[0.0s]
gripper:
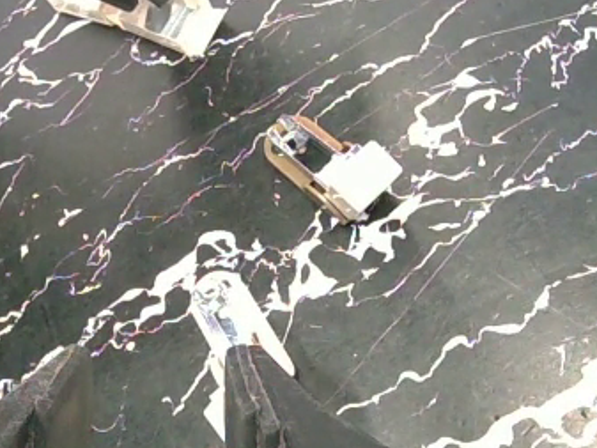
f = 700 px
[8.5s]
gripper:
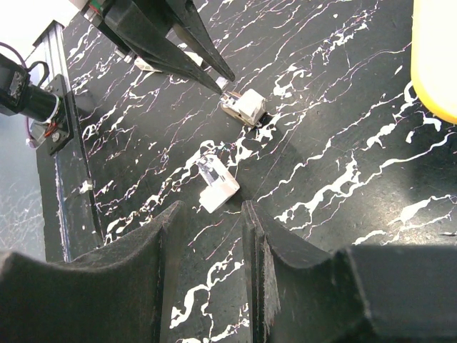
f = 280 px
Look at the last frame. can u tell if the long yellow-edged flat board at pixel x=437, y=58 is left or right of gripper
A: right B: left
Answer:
A
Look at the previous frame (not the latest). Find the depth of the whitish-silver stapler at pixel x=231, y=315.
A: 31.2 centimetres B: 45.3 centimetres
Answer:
A
